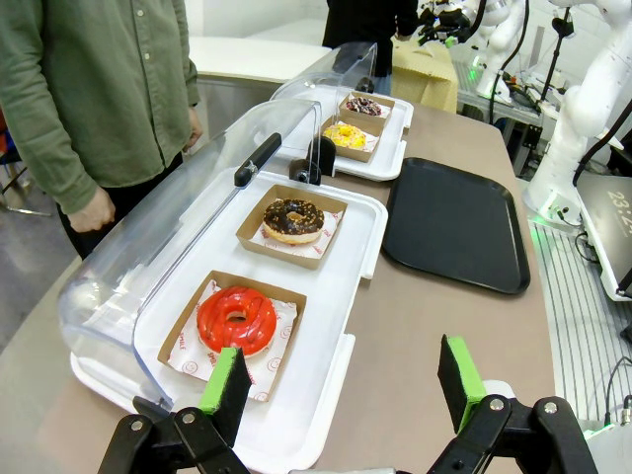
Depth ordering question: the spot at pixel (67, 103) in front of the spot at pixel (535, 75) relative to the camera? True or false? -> True
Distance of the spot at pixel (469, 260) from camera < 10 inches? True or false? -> False
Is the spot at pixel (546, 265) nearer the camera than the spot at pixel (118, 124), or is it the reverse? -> Of the spot at pixel (546, 265) and the spot at pixel (118, 124), the camera is closer to the spot at pixel (118, 124).
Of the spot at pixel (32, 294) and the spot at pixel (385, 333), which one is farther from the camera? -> When the spot at pixel (385, 333) and the spot at pixel (32, 294) are compared by camera distance, the farther is the spot at pixel (32, 294).
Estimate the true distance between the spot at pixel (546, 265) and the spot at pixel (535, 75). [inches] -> The segment joining the spot at pixel (546, 265) and the spot at pixel (535, 75) has a length of 64.7 inches.
